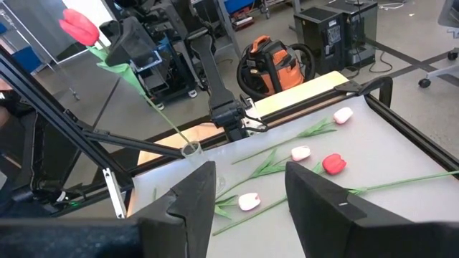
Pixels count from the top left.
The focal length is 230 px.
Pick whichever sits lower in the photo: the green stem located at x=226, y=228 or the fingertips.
In the photo, the green stem located at x=226, y=228 appears lower than the fingertips.
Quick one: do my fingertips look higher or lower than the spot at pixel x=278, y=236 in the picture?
The fingertips are higher in the picture.
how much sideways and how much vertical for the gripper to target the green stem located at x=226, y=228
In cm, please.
1.9 centimetres left and 31.7 centimetres down in the gripper frame.
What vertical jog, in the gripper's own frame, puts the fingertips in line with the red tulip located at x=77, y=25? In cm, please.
The TCP, moving up or down in the end effector's frame to center on the red tulip located at x=77, y=25, needs to go 7.9 centimetres up.
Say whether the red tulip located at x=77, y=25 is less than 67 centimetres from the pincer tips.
yep
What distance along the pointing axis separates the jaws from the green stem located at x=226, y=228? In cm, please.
It's 29.7 centimetres.
